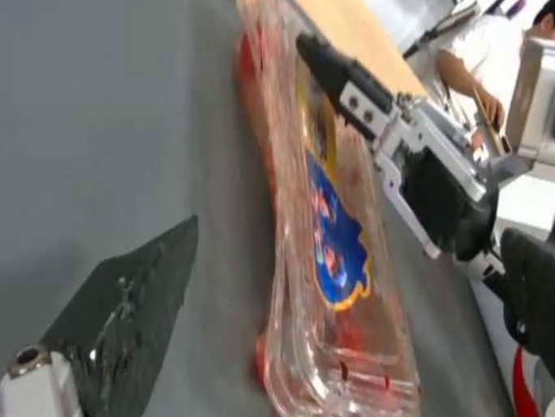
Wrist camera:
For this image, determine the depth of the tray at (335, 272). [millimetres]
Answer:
About 185 millimetres from the camera.
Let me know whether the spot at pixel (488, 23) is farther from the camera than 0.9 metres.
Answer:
Yes.
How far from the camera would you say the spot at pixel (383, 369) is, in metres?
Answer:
It's 0.179 metres away.
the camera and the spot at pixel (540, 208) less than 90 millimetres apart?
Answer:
No.
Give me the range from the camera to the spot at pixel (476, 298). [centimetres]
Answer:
Its depth is about 42.5 centimetres.
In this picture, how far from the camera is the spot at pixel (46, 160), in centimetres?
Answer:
Roughly 14.3 centimetres from the viewpoint.
